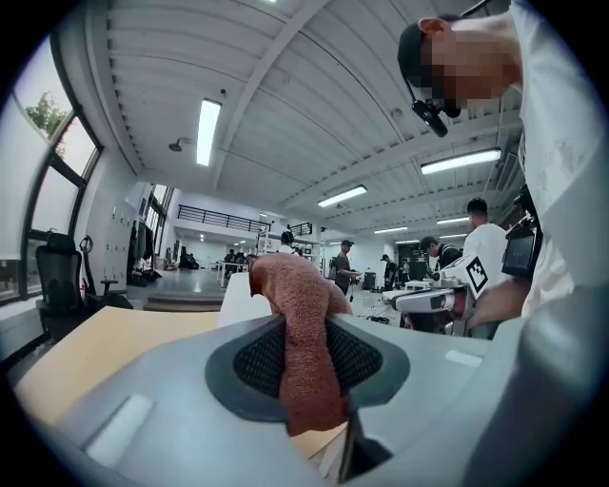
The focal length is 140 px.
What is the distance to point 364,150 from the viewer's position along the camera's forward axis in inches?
74.06

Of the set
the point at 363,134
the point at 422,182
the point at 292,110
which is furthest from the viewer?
the point at 422,182

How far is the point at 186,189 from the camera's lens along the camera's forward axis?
2.587 metres

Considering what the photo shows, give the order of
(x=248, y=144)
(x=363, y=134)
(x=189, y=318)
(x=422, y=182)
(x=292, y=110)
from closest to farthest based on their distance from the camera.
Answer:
1. (x=189, y=318)
2. (x=292, y=110)
3. (x=363, y=134)
4. (x=248, y=144)
5. (x=422, y=182)

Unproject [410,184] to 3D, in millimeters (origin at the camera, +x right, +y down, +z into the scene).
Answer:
(2242, -1259, 2492)

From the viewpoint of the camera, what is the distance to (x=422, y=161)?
178.5 centimetres

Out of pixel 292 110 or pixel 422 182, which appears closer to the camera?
pixel 292 110

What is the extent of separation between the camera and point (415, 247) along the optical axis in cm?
430.7

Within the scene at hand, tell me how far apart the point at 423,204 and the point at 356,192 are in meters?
1.969

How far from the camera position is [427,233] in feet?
13.357

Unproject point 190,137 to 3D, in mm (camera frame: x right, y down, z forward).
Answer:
(-1730, -1628, 1546)

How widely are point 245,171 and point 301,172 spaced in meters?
1.130

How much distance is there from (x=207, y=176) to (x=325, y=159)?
8.181 ft

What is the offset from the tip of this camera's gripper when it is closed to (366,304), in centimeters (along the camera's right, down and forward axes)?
(181.6, 173.2, 369.3)

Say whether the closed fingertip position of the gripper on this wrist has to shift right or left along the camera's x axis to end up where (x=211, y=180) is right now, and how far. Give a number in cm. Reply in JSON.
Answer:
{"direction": "left", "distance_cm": 208.3}

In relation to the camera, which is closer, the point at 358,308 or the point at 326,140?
the point at 326,140

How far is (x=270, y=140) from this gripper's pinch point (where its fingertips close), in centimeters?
237.5

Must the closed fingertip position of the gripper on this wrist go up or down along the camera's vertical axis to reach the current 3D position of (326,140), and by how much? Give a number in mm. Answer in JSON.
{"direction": "up", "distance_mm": 1530}

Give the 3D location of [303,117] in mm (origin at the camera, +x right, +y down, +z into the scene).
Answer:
(-12, -1546, 1421)

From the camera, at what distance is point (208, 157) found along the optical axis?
1.610 meters

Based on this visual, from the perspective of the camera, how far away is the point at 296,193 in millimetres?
3508

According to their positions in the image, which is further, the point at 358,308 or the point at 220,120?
the point at 358,308

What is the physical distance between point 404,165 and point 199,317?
3271mm

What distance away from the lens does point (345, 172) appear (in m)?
2.389

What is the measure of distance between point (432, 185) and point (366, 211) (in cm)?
193.4

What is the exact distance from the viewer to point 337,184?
2561 mm

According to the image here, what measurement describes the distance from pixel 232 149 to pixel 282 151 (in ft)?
2.687
